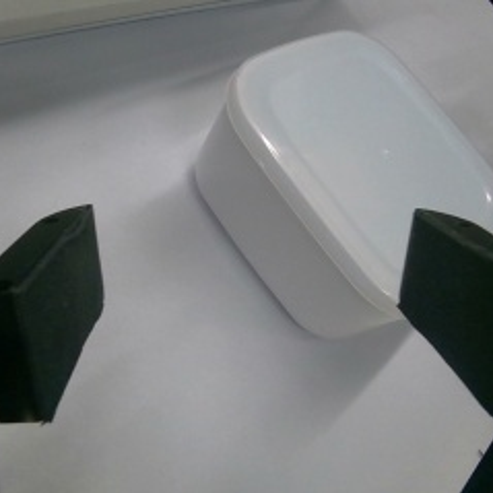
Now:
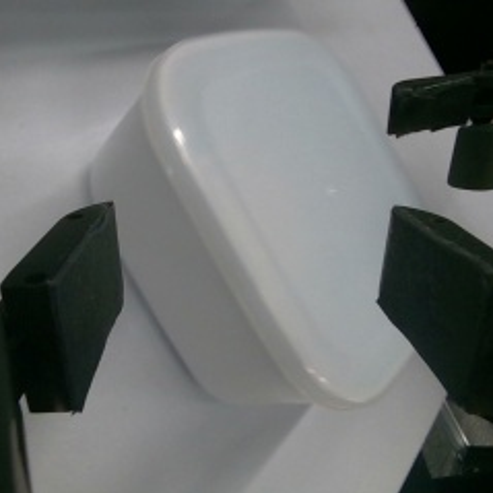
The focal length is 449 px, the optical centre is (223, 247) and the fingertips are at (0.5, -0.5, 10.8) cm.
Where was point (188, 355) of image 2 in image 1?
[285, 300]
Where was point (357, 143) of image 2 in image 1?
[411, 114]
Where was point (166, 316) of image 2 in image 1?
[262, 269]
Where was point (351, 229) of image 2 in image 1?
[409, 181]
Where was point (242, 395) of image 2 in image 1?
[335, 326]
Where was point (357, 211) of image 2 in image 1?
[414, 167]
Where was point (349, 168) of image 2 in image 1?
[403, 134]
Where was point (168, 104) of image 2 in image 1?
[246, 106]
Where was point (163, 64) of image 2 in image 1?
[239, 76]
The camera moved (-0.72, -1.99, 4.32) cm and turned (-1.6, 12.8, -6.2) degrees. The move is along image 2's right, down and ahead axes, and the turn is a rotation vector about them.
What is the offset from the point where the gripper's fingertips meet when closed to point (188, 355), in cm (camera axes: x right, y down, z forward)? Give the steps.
Match in image 1: (285, 300)
Lens distortion: small
With the camera's turn undone = (285, 300) rotated by (1.6, -12.8, 6.2) degrees = (179, 288)
Disparity in y = 288 - 355 = -67 px
Pixels from centre = 288 - 247 = 41 px
Depth = (focal length * move down - pixels from centre * move ahead) / disparity = (449 * (-1.99) - 41 * 4.32) / (-67) = (-893.51 - 177.12) / (-67) = -1070.63 / (-67) = 16.0 cm
Right of the camera = (x - centre x) * depth / focal length = (188 - 223) * 16.0 / 449 = -1.2 cm
Down from the camera = (y - centre y) * depth / focal length = (355 - 247) * 16.0 / 449 = 3.8 cm
From the fingertips = (right, down, depth) - fingertips = (-1.2, 3.8, 16.0) - (0.5, -0.5, 10.8) = (-1.7, 4.3, 5.2) cm
Is that point where the fingertips would close? no
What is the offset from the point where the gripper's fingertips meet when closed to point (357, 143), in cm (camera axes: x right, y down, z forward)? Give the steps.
Match in image 1: (411, 114)
Lens distortion: small
With the camera's turn undone = (411, 114) rotated by (1.6, -12.8, 6.2) degrees = (315, 124)
Disparity in x = 315 - 357 = -42 px
Pixels from centre = 315 - 223 = 92 px
Depth = (focal length * move right - pixels from centre * move ahead) / disparity = (449 * (-0.72) - 92 * 4.32) / (-42) = (-323.28 - 397.44) / (-42) = -720.72 / (-42) = 17.2 cm
Right of the camera = (x - centre x) * depth / focal length = (357 - 223) * 17.2 / 449 = 5.1 cm
Down from the camera = (y - centre y) * depth / focal length = (143 - 247) * 17.2 / 449 = -4.0 cm
From the fingertips = (right, down, depth) - fingertips = (5.1, -4.0, 17.2) - (0.5, -0.5, 10.8) = (4.6, -3.5, 6.4) cm
Is that point where the fingertips would close? no
